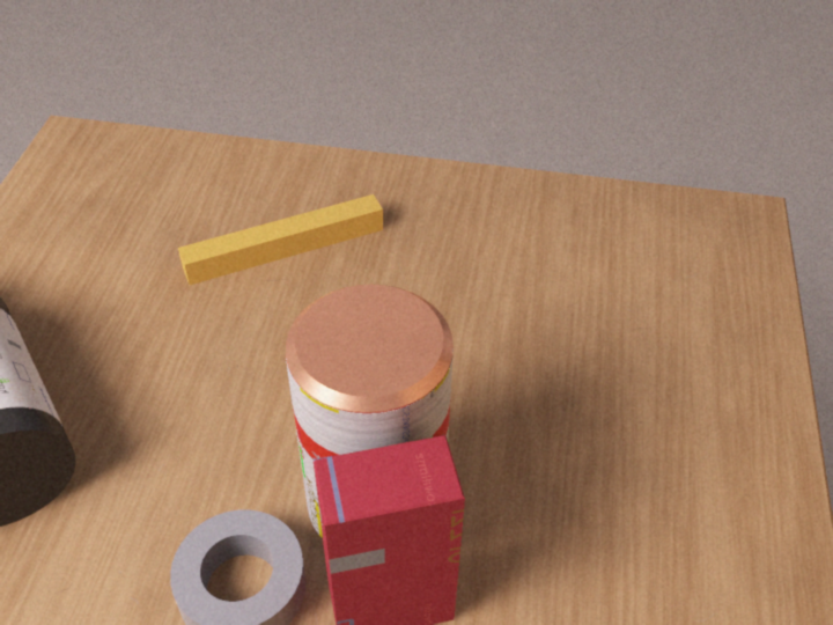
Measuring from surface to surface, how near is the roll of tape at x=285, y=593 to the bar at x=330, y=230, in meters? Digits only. 0.17
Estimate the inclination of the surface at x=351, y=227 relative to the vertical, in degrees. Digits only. 0
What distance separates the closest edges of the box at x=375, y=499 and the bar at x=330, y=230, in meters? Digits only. 0.21
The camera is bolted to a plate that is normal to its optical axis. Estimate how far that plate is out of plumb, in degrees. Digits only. 47
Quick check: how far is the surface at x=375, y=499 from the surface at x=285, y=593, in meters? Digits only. 0.09
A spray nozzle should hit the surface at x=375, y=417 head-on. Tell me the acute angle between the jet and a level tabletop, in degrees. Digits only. 2
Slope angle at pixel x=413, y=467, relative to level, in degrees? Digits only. 0
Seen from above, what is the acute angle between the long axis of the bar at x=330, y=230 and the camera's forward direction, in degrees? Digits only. 66
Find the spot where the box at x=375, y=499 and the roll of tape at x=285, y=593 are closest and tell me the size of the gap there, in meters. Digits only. 0.01
